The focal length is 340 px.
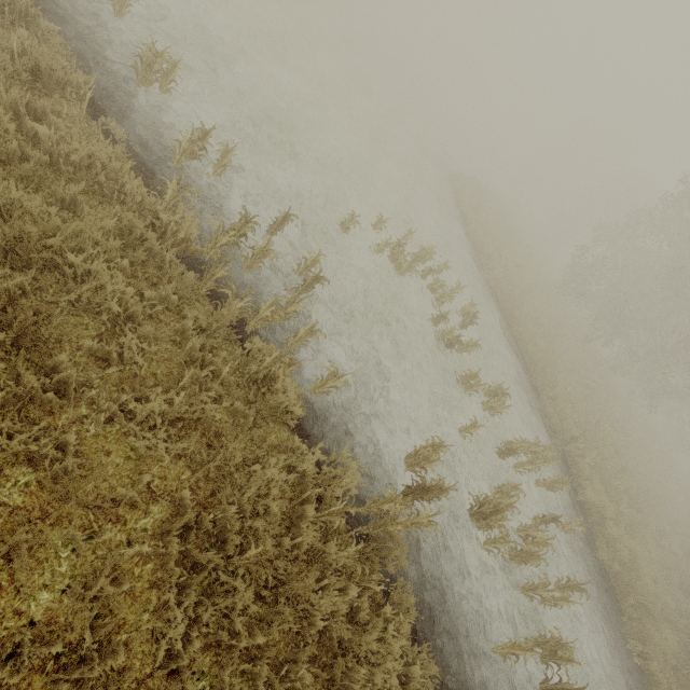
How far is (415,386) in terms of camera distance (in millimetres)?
7828

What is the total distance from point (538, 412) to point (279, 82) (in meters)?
14.1

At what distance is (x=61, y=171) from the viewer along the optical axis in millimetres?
3982

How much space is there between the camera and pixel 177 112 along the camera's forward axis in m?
6.29

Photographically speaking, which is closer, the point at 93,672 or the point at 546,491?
the point at 93,672

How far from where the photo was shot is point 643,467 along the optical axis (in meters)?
19.5

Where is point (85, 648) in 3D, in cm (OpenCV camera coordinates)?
(-184, 215, 245)

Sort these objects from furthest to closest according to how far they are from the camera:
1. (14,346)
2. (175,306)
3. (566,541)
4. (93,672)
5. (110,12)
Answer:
(566,541)
(110,12)
(175,306)
(14,346)
(93,672)

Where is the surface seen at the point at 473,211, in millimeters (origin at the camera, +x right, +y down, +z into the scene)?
(7253, -7496, 19422)

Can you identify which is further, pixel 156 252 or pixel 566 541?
pixel 566 541

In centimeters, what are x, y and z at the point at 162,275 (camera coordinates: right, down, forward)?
(-231, -88, 437)

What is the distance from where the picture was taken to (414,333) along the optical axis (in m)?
9.11

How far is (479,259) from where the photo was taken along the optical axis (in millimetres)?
16969

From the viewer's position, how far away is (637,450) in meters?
20.2

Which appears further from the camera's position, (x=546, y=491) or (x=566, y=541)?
(x=546, y=491)

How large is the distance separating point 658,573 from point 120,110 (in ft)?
62.1

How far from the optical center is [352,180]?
11.1 m

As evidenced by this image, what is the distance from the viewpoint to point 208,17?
30.5 feet

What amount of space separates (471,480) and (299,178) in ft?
27.0

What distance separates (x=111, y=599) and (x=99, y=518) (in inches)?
25.2

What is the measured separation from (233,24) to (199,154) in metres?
8.04

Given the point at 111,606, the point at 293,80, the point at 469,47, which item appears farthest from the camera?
the point at 469,47

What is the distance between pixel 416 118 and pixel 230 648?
96.1 ft
